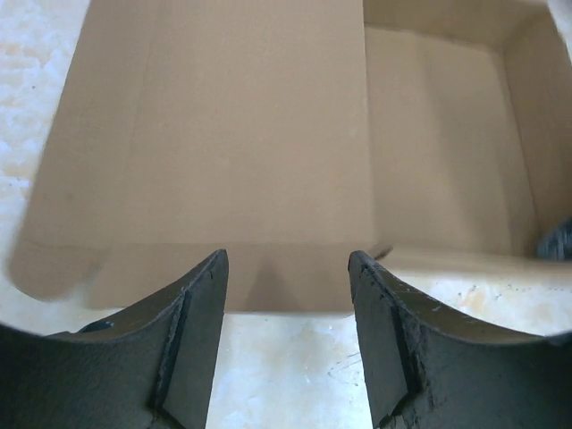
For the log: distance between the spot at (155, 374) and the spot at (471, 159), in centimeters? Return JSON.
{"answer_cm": 33.2}

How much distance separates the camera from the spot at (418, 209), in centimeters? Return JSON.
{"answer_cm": 29.7}

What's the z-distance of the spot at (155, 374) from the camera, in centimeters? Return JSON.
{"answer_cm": 7.2}

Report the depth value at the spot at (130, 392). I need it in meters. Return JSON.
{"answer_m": 0.062}

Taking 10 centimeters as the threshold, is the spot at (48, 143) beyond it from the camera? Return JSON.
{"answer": true}

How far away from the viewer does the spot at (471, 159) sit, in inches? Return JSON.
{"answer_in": 12.8}

